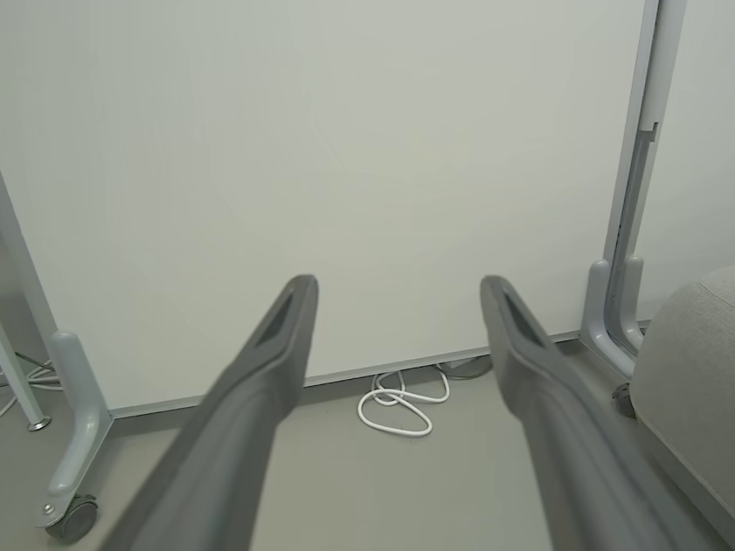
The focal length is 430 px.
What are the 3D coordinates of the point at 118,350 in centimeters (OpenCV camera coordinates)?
(-40.5, 12.2, 73.9)

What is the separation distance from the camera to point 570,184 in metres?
0.722

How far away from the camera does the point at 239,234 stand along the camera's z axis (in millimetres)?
682

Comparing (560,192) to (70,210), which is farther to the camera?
(560,192)

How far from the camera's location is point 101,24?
54.1 cm

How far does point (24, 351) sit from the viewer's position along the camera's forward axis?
1.128 meters

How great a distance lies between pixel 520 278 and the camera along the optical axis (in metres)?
0.791

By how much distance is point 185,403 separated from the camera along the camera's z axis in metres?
0.801

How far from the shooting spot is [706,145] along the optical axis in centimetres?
72.1

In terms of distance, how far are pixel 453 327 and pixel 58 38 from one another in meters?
0.733

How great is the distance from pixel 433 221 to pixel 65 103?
541 millimetres

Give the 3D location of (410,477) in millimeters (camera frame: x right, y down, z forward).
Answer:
(70, 325, 693)

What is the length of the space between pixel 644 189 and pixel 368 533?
0.753 m

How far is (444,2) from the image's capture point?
57.3cm

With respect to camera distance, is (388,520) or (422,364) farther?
(422,364)

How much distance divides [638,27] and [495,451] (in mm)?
741

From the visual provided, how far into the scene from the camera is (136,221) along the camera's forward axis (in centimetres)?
65.3

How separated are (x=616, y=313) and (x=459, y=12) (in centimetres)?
66.6

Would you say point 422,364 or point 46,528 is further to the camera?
point 422,364

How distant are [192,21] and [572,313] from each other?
82.4cm

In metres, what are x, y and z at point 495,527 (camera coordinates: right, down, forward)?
(0.184, 0.362, 0.602)
